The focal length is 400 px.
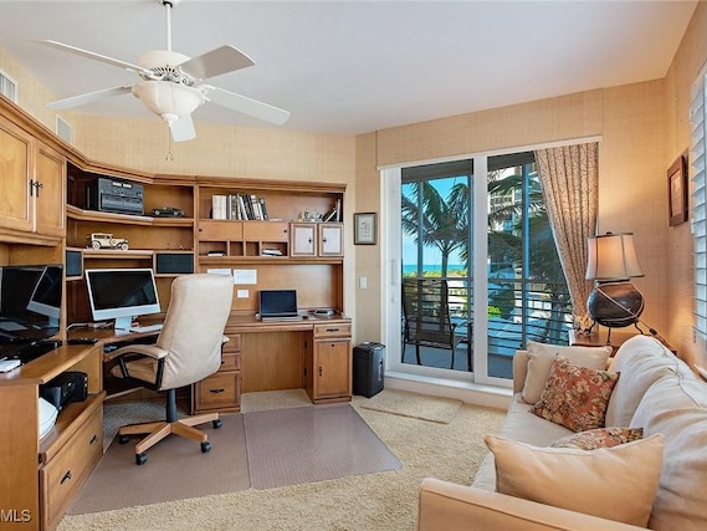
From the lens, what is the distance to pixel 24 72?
2.84 m

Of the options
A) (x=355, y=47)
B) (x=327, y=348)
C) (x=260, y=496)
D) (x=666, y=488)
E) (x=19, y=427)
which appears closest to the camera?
(x=666, y=488)

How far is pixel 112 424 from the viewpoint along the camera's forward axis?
3180 millimetres

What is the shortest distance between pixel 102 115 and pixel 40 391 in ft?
8.48

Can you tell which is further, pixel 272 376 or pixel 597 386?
pixel 272 376

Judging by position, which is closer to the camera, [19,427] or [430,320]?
[19,427]

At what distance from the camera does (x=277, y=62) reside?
2791mm

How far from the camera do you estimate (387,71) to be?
294cm

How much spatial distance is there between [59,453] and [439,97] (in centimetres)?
355

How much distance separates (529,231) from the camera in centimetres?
371

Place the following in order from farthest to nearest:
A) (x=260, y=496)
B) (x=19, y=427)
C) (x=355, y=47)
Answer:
(x=355, y=47)
(x=260, y=496)
(x=19, y=427)

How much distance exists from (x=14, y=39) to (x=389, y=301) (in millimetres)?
3592

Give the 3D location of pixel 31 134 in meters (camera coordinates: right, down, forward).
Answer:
(-1.81, -0.73, 2.22)

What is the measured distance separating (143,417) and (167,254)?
1.41 metres

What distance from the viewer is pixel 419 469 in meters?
2.52

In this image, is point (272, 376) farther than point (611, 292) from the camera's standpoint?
Yes

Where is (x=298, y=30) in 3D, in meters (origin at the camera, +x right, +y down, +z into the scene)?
(-0.33, -1.41, 2.41)

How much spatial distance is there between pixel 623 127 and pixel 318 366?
316 cm

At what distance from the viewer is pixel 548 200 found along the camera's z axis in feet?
11.6

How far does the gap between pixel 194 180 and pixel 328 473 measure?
8.89 feet

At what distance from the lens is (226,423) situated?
126 inches

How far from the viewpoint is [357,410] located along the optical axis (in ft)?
11.6

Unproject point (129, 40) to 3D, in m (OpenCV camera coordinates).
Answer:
(-1.39, -1.40, 2.46)
